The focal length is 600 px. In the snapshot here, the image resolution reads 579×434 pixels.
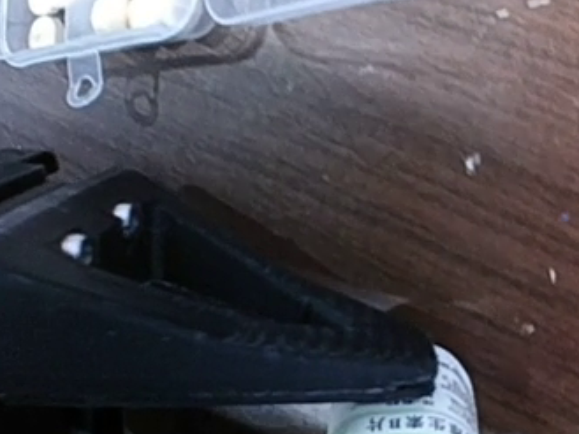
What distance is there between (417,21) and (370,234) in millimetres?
46

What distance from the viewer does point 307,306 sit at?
11.1 cm

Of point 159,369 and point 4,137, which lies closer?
point 159,369

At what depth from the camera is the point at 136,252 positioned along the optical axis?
0.12m

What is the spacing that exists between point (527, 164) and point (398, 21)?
0.129 feet

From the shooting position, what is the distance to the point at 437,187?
0.12 meters

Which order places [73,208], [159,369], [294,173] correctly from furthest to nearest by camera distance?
1. [294,173]
2. [73,208]
3. [159,369]

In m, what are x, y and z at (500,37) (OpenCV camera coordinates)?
(0.041, -0.037, 0.110)

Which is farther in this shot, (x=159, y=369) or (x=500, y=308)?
(x=500, y=308)

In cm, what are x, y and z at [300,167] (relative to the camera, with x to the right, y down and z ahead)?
(0.2, -1.1, 13.1)

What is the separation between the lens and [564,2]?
0.10m

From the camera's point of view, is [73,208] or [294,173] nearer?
[73,208]

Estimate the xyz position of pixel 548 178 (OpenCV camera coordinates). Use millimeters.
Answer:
(50, -8, 110)

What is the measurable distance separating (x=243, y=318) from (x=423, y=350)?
33 mm

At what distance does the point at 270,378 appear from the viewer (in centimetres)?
8.8

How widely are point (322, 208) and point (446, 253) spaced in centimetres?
2.9

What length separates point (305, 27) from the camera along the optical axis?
0.13 m

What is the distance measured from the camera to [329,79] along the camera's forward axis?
12.6 cm

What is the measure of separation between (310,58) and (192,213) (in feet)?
0.14

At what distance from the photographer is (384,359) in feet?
0.32

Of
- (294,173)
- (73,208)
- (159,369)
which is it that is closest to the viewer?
(159,369)

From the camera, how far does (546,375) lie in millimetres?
114
